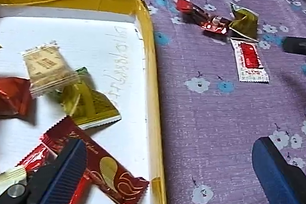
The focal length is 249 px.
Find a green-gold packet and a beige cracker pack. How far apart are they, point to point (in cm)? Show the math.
Green-gold packet: at (87, 102), depth ≈ 20.0 cm
Beige cracker pack: at (47, 68), depth ≈ 20.4 cm
Offset across the image ≈ 5.0 cm
Depth offset = 20.4 − 20.0 = 0.4 cm
Total distance = √(offset across the image² + depth offset²) = √(5.0² + 0.4²) = 5.0 cm
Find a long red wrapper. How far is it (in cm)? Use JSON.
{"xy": [95, 171], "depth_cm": 16.3}
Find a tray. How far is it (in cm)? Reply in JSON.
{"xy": [152, 92], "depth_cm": 20.6}
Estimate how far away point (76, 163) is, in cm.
10.1
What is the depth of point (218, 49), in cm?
31.9
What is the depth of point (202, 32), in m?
0.34
